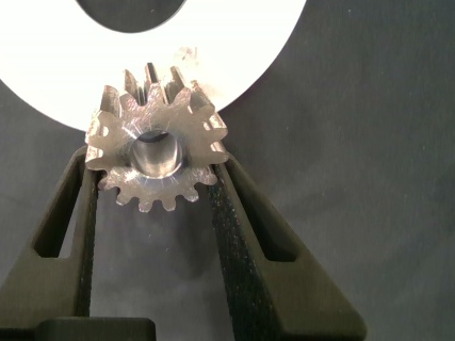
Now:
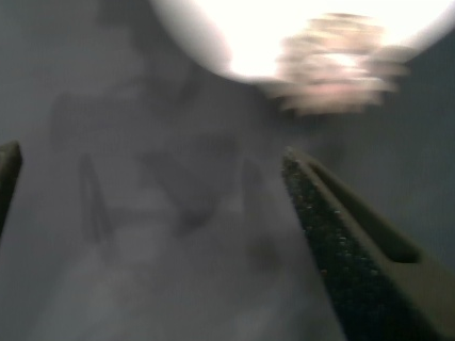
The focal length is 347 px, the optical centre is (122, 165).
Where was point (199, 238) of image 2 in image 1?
hidden
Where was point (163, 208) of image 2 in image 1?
hidden
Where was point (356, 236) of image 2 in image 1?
on the gripper
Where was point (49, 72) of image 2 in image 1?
out of view
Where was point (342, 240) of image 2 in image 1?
on the gripper
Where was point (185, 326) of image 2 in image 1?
out of view
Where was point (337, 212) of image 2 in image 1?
on the gripper
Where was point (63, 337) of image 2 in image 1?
out of view
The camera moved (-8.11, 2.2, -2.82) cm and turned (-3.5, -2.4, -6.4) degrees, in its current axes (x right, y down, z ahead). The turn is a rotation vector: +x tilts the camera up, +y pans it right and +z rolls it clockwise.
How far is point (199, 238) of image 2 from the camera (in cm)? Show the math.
In image 1: hidden, so can't triangulate
Depth by eye: about 24.4 cm
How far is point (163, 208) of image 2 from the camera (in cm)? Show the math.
In image 1: hidden, so can't triangulate
Depth by eye: about 23.5 cm
